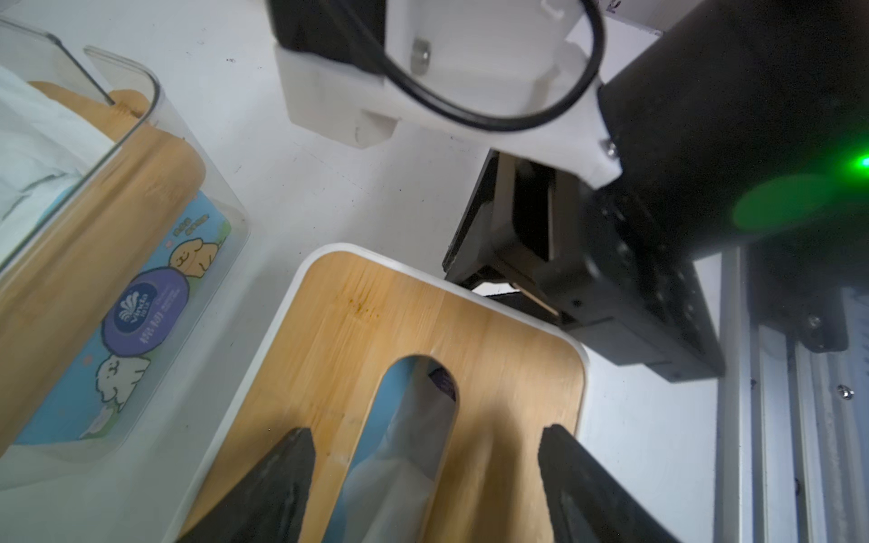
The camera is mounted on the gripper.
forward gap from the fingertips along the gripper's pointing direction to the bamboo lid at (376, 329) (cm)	3
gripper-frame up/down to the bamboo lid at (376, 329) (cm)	up: 2
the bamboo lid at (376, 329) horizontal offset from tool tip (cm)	left: 2
